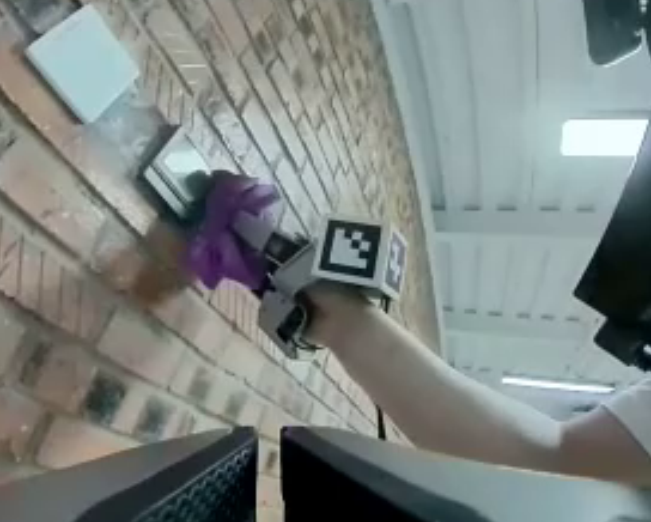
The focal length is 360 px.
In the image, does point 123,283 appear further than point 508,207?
No

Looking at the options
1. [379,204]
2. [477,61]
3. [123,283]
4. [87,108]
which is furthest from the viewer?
[477,61]

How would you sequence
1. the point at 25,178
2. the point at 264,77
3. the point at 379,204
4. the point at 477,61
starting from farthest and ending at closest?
the point at 477,61 > the point at 379,204 > the point at 264,77 > the point at 25,178

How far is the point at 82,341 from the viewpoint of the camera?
289 millimetres

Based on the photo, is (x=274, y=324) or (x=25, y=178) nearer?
(x=25, y=178)

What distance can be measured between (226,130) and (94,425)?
39.5 cm

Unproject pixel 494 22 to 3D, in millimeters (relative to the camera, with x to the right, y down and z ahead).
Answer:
(739, -965, 1300)

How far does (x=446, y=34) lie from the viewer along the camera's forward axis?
1.403m

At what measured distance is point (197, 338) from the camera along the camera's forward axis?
43.7 cm

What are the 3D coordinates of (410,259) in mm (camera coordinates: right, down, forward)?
(372, -3, 1596)

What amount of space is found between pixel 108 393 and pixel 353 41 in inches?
38.69

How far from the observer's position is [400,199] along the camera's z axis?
1391 mm

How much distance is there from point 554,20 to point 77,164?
68.42 inches

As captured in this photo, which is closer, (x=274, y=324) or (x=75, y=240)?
(x=75, y=240)

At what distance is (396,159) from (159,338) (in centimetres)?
112.6

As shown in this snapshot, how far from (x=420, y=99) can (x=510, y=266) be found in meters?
1.420

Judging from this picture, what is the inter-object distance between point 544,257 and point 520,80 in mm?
1287

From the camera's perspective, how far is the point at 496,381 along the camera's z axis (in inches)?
142.17

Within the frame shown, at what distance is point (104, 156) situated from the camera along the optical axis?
296mm

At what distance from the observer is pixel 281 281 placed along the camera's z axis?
348 mm

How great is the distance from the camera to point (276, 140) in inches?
22.69

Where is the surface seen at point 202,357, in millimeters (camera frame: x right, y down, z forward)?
(-157, 129, 447)

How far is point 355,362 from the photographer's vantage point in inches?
13.77
